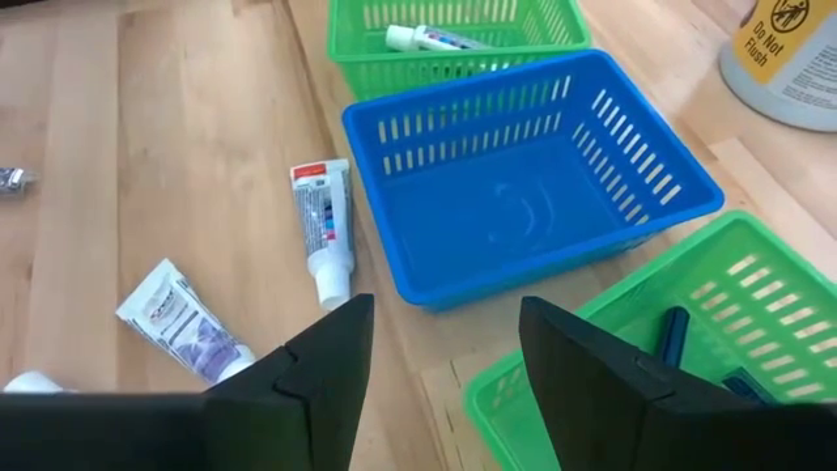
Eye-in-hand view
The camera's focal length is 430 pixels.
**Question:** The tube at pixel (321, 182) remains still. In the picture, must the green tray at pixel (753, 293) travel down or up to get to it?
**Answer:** up

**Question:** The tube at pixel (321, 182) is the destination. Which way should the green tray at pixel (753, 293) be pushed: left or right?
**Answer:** left

